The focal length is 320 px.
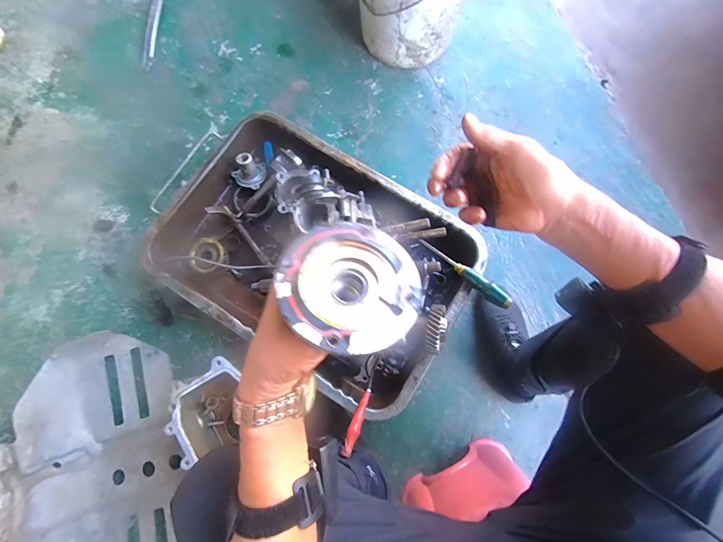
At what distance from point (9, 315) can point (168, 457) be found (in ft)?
1.690

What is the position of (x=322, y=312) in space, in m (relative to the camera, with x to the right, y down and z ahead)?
(-0.031, 0.033, 0.255)

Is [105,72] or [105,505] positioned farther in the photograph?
[105,72]

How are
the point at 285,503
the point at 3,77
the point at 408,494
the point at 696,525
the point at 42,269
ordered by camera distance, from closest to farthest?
1. the point at 285,503
2. the point at 696,525
3. the point at 408,494
4. the point at 42,269
5. the point at 3,77

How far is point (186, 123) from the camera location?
33.08 inches

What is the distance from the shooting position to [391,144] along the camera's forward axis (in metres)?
0.836

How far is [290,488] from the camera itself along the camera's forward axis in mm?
268

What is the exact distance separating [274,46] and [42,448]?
1.077 meters

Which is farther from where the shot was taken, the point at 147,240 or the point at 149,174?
the point at 149,174

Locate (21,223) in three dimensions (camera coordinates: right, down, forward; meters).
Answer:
(-0.826, -0.115, 0.788)

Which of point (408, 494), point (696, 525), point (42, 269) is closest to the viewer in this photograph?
point (696, 525)

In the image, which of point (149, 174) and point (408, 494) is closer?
point (408, 494)

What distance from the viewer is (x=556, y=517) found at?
0.380 m

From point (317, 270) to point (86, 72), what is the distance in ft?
3.531

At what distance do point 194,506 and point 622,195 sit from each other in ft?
3.333

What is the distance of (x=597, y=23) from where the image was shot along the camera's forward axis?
1022 millimetres

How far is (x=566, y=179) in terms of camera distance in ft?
0.915

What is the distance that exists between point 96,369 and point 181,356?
0.176m

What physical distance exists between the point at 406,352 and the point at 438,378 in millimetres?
93

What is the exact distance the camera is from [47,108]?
2.800 feet

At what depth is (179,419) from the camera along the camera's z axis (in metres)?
0.570

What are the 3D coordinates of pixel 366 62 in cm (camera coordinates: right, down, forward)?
(1.3, -56.4, 88.0)

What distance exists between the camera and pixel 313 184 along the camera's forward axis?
0.487 meters
